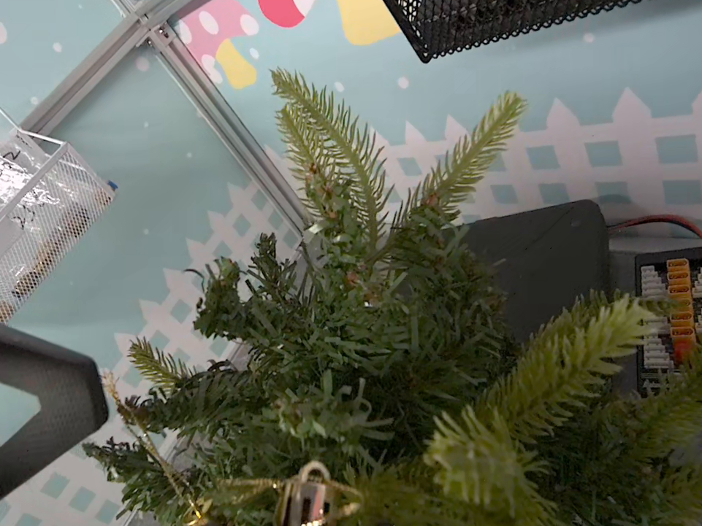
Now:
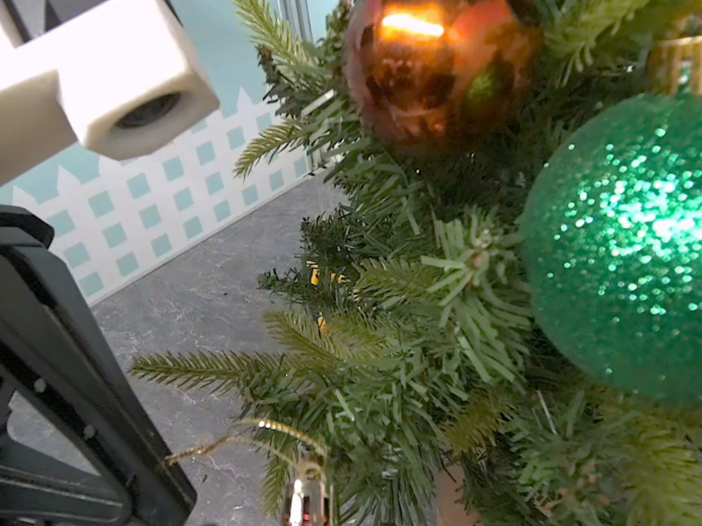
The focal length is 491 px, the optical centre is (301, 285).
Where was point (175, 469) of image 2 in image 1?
moved
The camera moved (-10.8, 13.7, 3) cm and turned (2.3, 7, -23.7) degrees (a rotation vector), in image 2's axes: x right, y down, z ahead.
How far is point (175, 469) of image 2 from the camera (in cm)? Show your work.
Match in image 1: it moved, so can't triangulate
Estimated depth ≈ 13.2 cm
